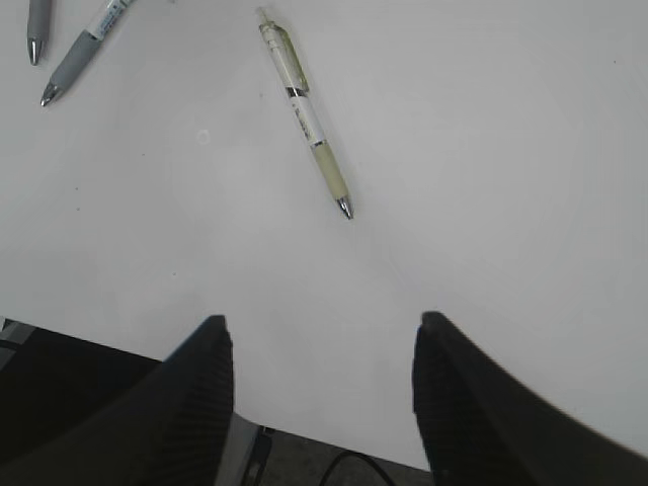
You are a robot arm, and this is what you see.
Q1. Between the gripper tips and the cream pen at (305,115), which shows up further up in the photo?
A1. the cream pen at (305,115)

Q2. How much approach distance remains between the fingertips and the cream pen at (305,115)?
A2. roughly 9 in

